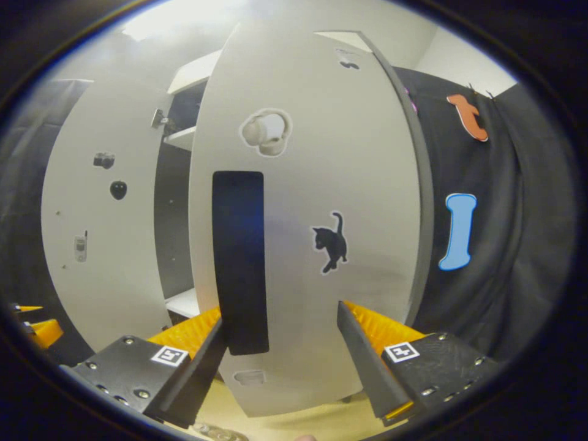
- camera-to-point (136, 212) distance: 28.1 centimetres
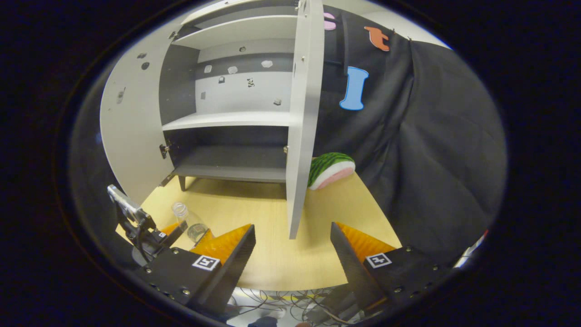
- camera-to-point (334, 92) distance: 59.1 centimetres
